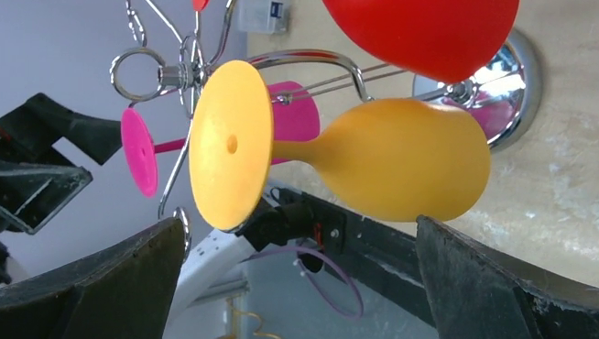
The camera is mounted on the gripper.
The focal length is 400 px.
Are the camera and the spot at pixel column 233, row 246 more than 58 inches apart? Write 1 for yes and 0 for no. Answer: 0
Are the camera and the spot at pixel column 515, row 138 more than 10 inches apart? Write 1 for yes and 0 for no. Answer: 1
Are the camera and the spot at pixel column 364, row 145 more than 18 inches apart? Write 1 for yes and 0 for no. Answer: 0
Are the camera and the spot at pixel column 427, row 25 more than 10 inches apart? Write 1 for yes and 0 for no. Answer: 0
Are the camera and the spot at pixel column 319, row 246 more than 20 inches apart? Write 1 for yes and 0 for no. Answer: 1
Are the camera and the spot at pixel column 408, row 214 more than 20 inches apart? Write 1 for yes and 0 for no. Answer: 0
Give the depth of the spot at pixel column 518, row 113 relative to the camera. (Unit: inches) Just the number. Answer: 15.1
